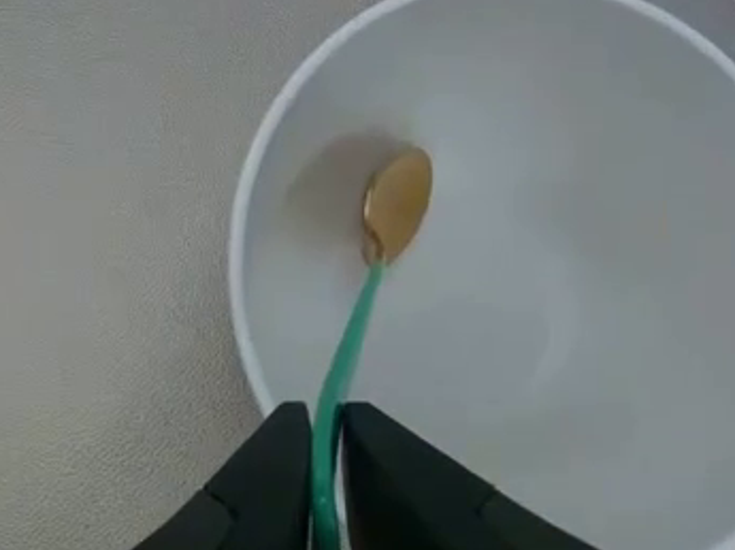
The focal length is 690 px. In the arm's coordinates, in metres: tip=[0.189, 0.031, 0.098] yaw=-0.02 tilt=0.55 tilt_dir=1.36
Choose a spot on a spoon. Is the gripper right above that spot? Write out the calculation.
Spoon: at (393, 199)
Going straight down, the gripper lands at: (259, 444)
Offset right in the image ≈ 0.041 m
Offset up in the image ≈ 0.077 m
Image right, in the arm's axes = (cos(yaw), sin(yaw)) = (cos(-0.02), sin(-0.02)) = (1.000, -0.020)
Image up, in the arm's axes = (-sin(yaw), cos(yaw)) = (0.020, 1.000)
Move = offset right × image right + offset up × image up = 0.041 × (1.000, -0.020) + 0.077 × (0.020, 1.000) = (0.043, 0.076) m
Goal = tip + move = (0.189, 0.031) + (0.043, 0.076) = (0.232, 0.107) m
Distance to move = √(0.043² + 0.076²) = 0.087 m
Lined up (within 0.02 m)? 0.087 ≥ 0.02, so no
